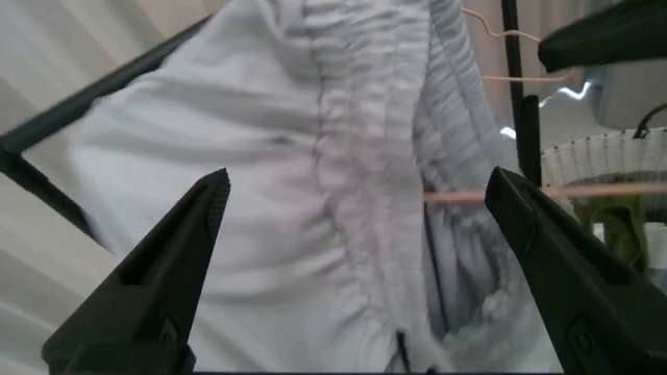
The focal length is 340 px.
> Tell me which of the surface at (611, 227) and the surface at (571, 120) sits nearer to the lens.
The surface at (611, 227).
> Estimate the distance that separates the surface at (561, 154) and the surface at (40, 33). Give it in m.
Around 1.411 metres.
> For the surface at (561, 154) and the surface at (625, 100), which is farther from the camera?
The surface at (625, 100).
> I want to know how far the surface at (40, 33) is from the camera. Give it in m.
Around 0.853 metres.
